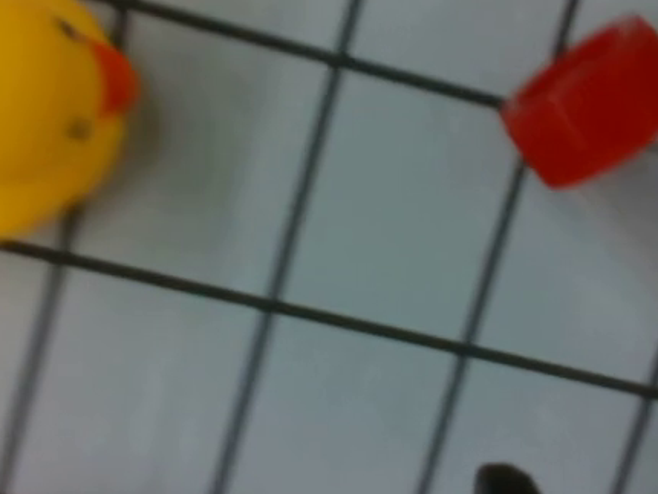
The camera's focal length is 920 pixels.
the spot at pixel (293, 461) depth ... 0.19m
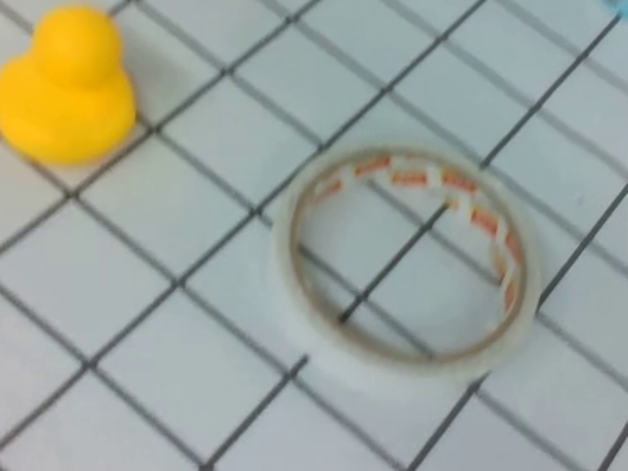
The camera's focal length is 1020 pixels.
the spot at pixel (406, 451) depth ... 0.33m
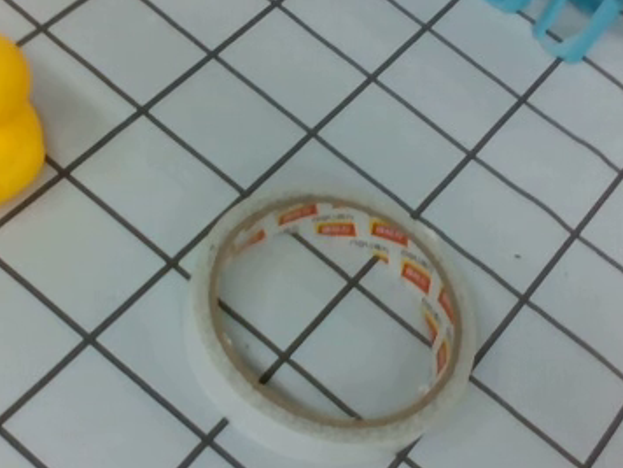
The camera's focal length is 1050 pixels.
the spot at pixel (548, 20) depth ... 0.45m
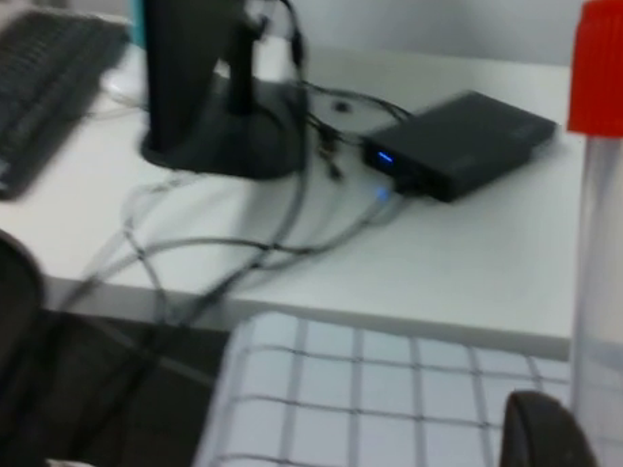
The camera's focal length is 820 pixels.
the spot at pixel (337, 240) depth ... 0.53m
